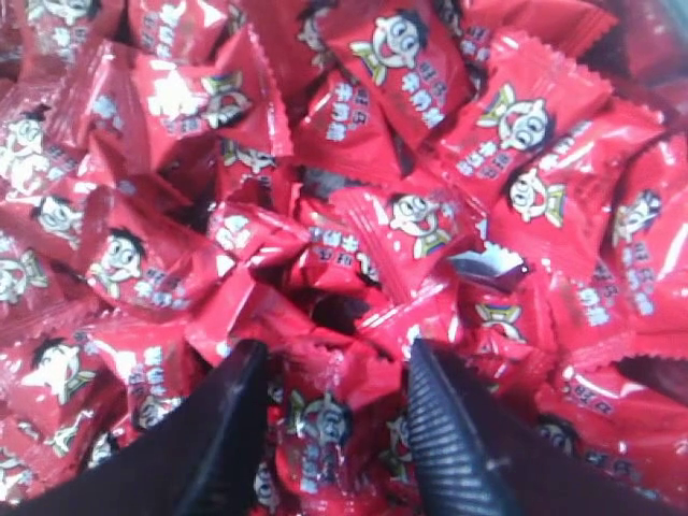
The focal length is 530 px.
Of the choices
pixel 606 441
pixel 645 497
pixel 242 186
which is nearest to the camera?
pixel 645 497

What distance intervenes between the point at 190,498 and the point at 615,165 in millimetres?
105

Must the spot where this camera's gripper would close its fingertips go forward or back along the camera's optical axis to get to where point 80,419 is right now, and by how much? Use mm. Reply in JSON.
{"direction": "forward", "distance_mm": 25}

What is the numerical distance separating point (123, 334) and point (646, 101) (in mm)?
136

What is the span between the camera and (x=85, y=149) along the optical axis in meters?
0.132

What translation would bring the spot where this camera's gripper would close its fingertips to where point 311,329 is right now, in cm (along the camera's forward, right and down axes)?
(0.7, -0.7, -0.9)

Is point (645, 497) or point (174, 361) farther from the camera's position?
point (174, 361)

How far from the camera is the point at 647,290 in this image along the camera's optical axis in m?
0.108

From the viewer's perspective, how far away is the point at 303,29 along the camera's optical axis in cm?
11.3

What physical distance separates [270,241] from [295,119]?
0.098 ft

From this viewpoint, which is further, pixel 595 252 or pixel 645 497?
pixel 595 252

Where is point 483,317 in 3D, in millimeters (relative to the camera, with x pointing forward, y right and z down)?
(127, 34, 20)

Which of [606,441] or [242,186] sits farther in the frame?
[242,186]

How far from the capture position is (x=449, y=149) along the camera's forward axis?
0.129 meters

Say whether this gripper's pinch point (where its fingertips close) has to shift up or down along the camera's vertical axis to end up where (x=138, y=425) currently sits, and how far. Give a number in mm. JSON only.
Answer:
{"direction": "down", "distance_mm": 19}

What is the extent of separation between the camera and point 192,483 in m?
0.065

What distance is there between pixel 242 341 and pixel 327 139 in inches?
2.04

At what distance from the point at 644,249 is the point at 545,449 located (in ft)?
0.179

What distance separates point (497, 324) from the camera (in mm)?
126

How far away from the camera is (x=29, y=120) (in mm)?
140

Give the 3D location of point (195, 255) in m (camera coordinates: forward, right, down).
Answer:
(0.126, -0.035, 0.005)

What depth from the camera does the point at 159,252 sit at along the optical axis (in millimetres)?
124

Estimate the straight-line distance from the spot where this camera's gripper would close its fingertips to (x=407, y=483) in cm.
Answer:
3.1

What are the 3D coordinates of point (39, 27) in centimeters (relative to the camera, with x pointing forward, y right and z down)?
(12.3, -7.0, -4.8)

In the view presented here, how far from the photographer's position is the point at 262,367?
4.23 inches

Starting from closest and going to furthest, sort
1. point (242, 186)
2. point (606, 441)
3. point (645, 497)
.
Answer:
point (645, 497) < point (606, 441) < point (242, 186)
